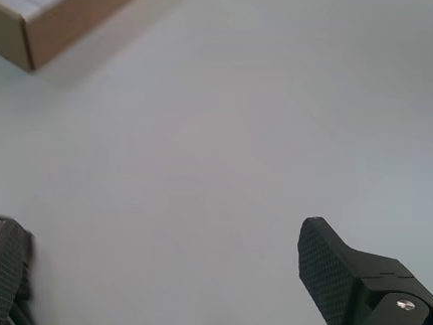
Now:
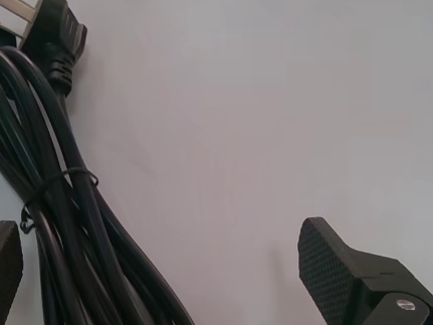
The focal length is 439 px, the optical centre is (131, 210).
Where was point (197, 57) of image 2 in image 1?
[124, 243]
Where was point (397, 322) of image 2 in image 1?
on the gripper
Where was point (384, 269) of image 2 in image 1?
on the gripper
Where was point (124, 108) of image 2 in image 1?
[76, 298]
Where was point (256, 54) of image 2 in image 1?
[168, 232]
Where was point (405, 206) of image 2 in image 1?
out of view
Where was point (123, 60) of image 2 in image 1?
[67, 256]
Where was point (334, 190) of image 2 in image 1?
out of view
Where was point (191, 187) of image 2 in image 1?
out of view
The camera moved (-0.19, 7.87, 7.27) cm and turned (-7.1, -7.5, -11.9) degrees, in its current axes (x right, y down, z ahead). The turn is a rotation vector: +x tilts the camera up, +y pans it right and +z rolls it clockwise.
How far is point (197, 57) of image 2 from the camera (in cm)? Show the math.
In image 1: (124, 243)
Lens distortion: small
Without the rotation = (124, 243) rotated by (7.1, 7.5, 11.9) degrees = (180, 193)
Disparity in y = 193 - 57 = 136 px
Pixels from centre = 193 - 210 = -17 px
Depth = (focal length · move down - pixels from centre · move ahead) / disparity = (439 · 7.87 - (-17) · 7.27) / 136 = (3454.93 - (-123.59)) / 136 = 3578.52 / 136 = 26.3 cm
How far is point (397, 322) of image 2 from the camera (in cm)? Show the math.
In image 1: it moves with the camera, so can't triangulate
Depth ≈ 9.8 cm
